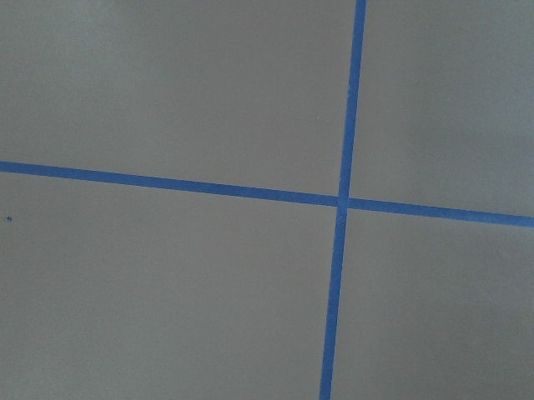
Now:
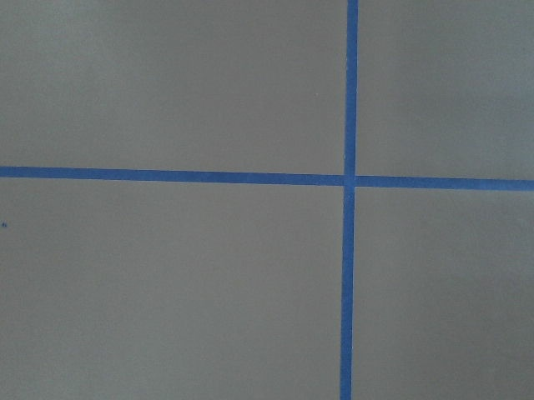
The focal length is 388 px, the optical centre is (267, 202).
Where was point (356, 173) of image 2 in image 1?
[350, 196]
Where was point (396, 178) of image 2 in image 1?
[388, 203]
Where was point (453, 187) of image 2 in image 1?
[441, 216]
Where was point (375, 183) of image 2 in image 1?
[367, 207]
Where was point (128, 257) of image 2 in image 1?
[125, 258]
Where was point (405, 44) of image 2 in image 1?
[405, 77]
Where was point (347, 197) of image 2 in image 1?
[339, 218]
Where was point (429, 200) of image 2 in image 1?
[417, 227]
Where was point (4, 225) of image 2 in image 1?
[9, 218]
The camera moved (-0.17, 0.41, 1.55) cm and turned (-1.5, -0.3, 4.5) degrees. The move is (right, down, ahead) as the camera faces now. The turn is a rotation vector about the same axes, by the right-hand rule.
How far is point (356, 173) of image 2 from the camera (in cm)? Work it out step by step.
Match in image 1: (350, 196)
Lens distortion: small
Without the rotation = (350, 196) rotated by (1.5, 0.3, -4.5) degrees = (351, 179)
Shift in y = 179 − 173 = 6 px, too small to triangulate
Estimated depth ≈ 34.9 cm
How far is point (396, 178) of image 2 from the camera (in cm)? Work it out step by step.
Match in image 1: (388, 203)
Lens distortion: small
Without the rotation = (388, 203) rotated by (1.5, 0.3, -4.5) degrees = (390, 183)
Shift in x = 390 − 396 = -6 px, too small to triangulate
Estimated depth ≈ 34.8 cm
